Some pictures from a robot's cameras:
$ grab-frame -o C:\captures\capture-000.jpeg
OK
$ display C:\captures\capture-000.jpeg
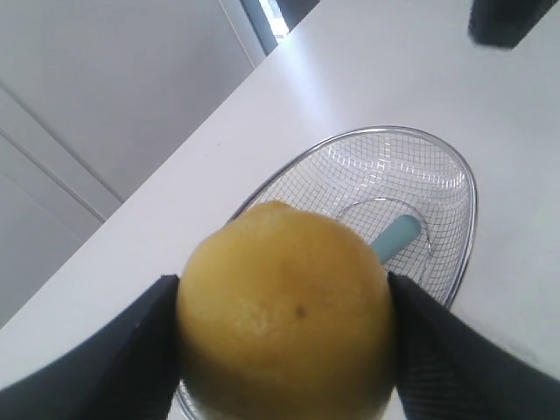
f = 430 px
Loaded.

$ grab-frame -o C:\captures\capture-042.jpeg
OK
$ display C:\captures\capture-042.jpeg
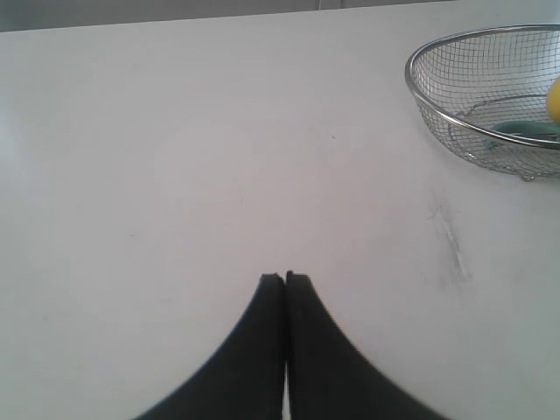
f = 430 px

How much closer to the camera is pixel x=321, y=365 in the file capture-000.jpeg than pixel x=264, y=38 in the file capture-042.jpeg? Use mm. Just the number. 517
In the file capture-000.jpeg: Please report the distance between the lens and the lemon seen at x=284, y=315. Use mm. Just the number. 89
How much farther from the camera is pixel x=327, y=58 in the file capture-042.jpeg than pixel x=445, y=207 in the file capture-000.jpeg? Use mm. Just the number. 195
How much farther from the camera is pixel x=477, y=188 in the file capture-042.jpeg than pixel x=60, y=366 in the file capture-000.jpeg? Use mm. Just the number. 285
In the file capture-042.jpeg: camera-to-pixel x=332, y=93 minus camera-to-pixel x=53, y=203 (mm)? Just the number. 138
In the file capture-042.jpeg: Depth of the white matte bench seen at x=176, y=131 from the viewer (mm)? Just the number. 428
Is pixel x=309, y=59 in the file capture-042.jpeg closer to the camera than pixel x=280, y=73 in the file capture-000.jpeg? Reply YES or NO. YES
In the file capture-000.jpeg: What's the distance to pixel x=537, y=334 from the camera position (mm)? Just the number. 300
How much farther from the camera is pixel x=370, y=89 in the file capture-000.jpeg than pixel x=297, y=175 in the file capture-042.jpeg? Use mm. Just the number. 211
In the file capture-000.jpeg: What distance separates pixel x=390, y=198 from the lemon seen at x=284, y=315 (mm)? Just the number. 342
